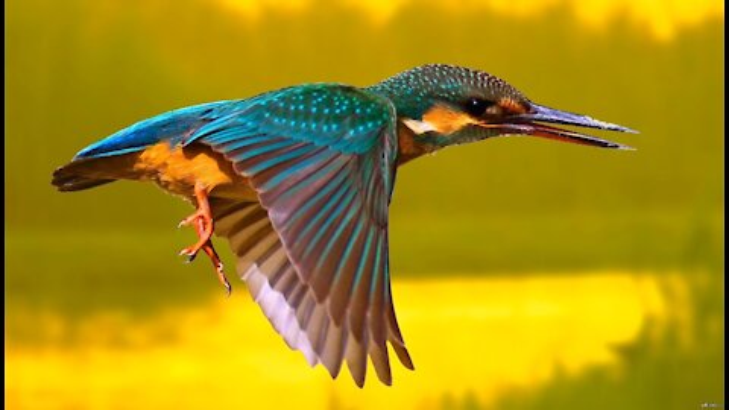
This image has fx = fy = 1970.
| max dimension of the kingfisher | 0.16 metres |
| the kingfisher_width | 0.08 metres |
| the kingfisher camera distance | 0.52 metres |
